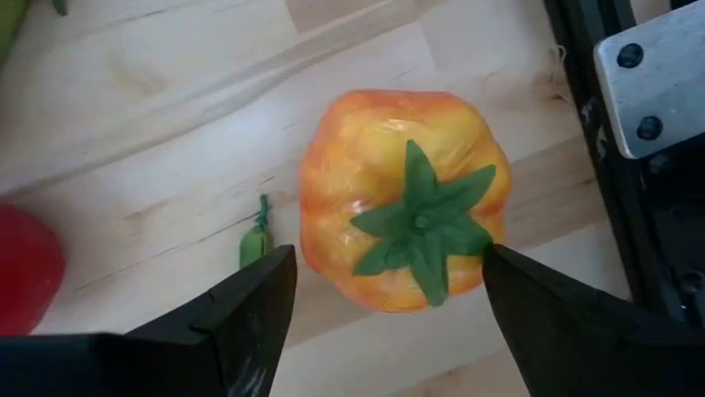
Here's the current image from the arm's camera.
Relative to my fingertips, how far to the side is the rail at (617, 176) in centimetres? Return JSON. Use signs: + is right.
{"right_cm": 10.2}

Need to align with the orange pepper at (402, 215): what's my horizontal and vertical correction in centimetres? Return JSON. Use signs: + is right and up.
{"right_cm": 0.2, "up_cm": 1.5}

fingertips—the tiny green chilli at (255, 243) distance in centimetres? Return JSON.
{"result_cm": 7.8}

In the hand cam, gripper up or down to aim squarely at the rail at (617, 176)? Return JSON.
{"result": "up"}

